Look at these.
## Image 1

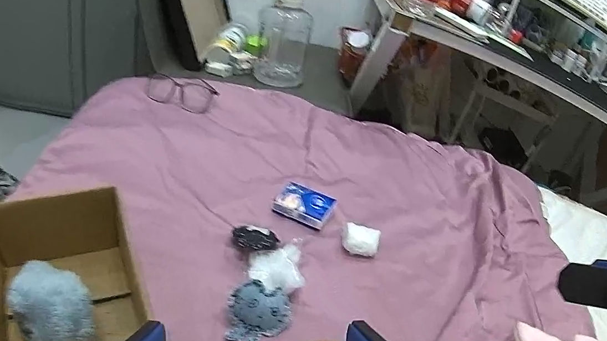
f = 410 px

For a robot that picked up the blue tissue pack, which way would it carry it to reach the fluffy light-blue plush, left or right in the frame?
Left

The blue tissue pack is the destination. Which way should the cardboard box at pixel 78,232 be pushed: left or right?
Right

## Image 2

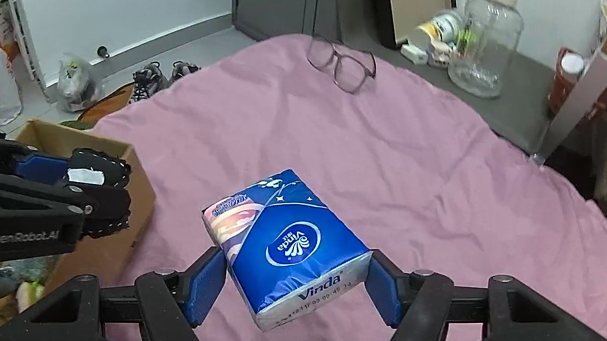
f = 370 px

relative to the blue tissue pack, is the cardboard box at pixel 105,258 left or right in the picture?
Left

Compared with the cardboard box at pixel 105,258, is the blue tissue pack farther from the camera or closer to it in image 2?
Closer

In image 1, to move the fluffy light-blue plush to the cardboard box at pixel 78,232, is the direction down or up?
Up

